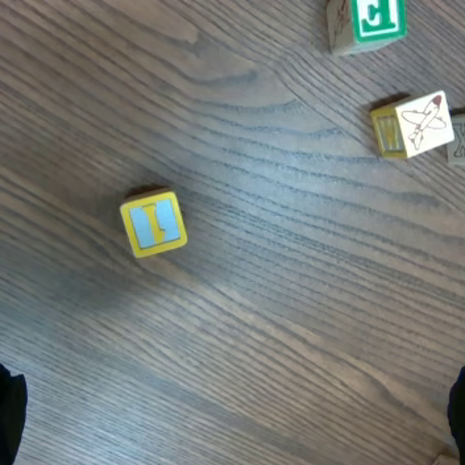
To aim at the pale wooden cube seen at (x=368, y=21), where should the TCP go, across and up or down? The sideways and vertical offset from the gripper's axis to the pale wooden cube seen at (x=368, y=21) is 0.077 m to the right and 0.076 m up.
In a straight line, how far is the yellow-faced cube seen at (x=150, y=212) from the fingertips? From the end effector fingertips to the yellow-faced cube seen at (x=150, y=212) it is 0.141 m.
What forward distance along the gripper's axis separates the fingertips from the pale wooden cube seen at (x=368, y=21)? The gripper's remaining advance to be level with the pale wooden cube seen at (x=368, y=21) is 0.179 m.
